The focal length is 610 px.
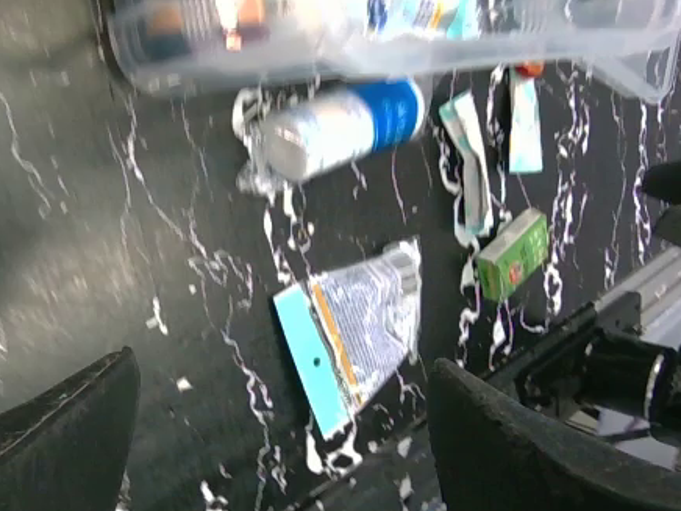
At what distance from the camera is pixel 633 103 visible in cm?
54.3

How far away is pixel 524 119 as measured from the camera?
0.410 m

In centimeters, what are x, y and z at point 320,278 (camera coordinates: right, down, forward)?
(-1.0, 1.2, 31.4)

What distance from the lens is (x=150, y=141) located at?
0.242 meters

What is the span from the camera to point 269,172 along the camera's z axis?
0.936ft

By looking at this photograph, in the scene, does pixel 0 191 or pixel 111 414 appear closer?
pixel 111 414

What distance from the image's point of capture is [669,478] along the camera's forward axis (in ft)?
0.249

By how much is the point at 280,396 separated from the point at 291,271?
0.210 ft

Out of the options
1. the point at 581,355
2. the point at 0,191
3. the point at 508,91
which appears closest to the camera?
the point at 0,191

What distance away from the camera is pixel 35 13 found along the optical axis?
207 mm

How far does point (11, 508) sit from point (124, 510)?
7.77 inches

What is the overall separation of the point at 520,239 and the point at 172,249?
24.1 centimetres

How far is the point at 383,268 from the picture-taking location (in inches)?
13.10

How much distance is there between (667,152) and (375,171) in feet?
1.317

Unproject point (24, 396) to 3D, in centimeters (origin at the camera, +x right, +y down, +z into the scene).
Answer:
(-11.9, 5.3, 21.7)

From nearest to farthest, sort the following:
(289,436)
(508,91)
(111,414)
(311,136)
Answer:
(111,414)
(311,136)
(289,436)
(508,91)

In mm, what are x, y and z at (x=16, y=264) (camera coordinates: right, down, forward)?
(-117, 3, 211)

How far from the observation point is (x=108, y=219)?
0.233m

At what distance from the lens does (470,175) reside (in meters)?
0.381

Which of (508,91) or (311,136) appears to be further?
(508,91)

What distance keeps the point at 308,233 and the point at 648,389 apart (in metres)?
0.319

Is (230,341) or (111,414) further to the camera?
(230,341)

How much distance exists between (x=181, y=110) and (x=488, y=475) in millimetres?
200
